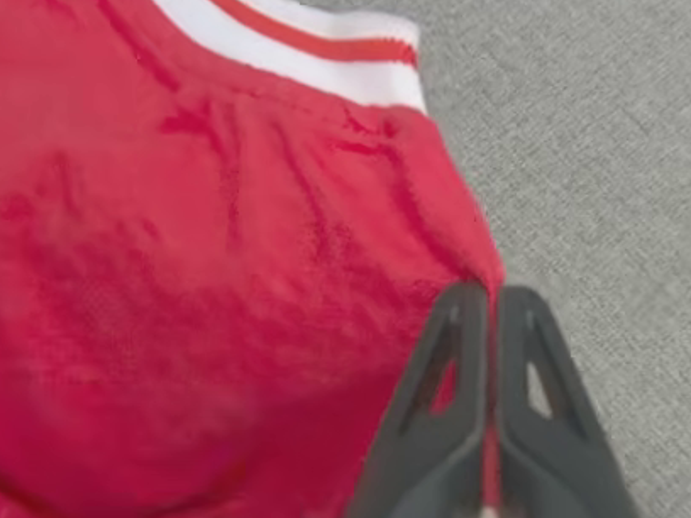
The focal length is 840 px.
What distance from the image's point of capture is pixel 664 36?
0.25 meters

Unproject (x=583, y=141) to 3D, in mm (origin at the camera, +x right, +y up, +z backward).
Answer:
(69, 34, -236)

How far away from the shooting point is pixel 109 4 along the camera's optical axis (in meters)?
0.20

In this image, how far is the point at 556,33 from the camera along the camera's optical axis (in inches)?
9.69

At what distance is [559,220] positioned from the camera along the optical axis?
0.23 m

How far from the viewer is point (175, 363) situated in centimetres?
17.1

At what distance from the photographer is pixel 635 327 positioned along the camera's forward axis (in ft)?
0.72

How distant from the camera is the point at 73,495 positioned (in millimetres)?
177

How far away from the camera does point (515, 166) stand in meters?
0.23

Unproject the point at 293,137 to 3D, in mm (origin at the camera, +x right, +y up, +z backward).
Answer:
(-10, 25, -176)

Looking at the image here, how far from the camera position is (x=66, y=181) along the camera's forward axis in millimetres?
181
